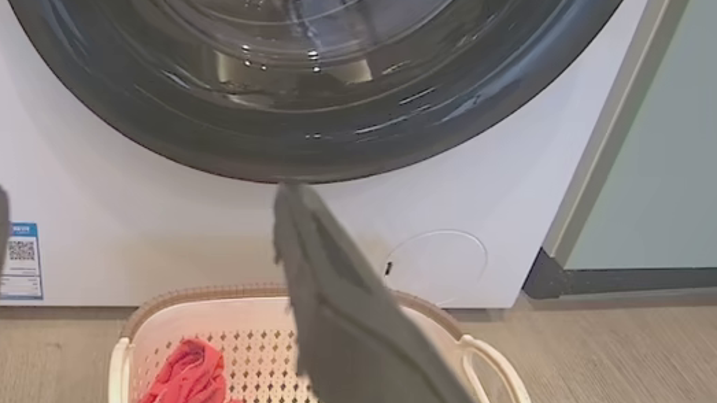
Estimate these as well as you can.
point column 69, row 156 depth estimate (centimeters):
58.9
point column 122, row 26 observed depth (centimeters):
50.7
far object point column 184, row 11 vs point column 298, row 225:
point column 184, row 11
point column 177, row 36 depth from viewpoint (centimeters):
53.8
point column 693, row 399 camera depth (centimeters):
85.0
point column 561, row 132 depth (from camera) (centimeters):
70.6
